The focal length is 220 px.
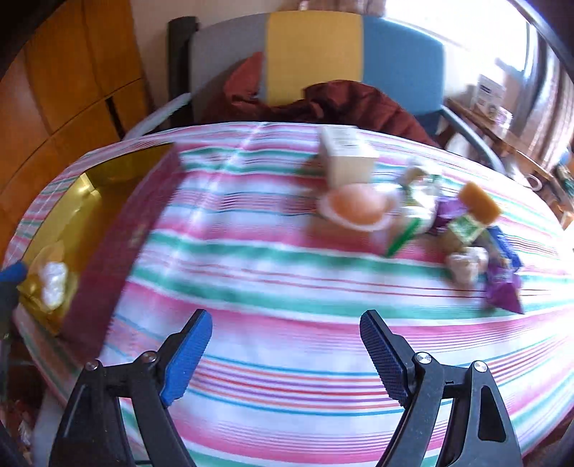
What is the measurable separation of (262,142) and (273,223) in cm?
19.1

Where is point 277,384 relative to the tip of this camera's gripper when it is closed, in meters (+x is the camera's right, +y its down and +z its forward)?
(-0.007, 0.056, 0.003)

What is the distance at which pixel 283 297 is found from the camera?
173 millimetres

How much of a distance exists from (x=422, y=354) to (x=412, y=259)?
0.147 meters

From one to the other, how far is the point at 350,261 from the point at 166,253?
0.180m

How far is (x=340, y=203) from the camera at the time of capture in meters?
0.198

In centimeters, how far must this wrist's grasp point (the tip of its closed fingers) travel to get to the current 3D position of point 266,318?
3.9

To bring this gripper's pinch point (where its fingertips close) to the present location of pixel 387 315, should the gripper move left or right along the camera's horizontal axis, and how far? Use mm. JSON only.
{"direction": "right", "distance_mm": 82}

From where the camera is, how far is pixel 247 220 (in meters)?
0.224

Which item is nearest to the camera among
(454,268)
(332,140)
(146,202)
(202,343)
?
(202,343)

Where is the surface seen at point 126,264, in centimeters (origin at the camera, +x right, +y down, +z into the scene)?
(-16.0, 1.4, 17.9)

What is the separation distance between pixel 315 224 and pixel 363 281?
74 millimetres

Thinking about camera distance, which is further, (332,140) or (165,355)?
(332,140)

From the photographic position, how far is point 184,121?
2.889 feet

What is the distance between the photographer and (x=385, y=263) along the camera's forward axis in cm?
19.2

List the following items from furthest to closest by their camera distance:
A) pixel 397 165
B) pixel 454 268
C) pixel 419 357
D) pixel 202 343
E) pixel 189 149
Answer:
pixel 189 149 > pixel 397 165 > pixel 454 268 > pixel 202 343 > pixel 419 357

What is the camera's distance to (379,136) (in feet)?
1.154

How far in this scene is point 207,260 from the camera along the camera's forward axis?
0.197 m

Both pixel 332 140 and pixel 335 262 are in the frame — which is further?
pixel 332 140

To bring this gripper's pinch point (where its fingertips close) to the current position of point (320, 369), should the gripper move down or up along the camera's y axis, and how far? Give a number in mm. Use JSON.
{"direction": "down", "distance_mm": 47}

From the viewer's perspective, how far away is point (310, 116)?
0.524 metres

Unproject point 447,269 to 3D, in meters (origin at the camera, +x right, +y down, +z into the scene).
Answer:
(0.169, 0.020, 0.185)

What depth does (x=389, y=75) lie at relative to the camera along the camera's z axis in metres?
0.586

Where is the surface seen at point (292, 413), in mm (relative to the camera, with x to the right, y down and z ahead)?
(4, 109, 119)

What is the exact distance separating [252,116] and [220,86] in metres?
0.415

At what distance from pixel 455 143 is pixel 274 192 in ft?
4.759

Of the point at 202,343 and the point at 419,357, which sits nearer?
the point at 419,357
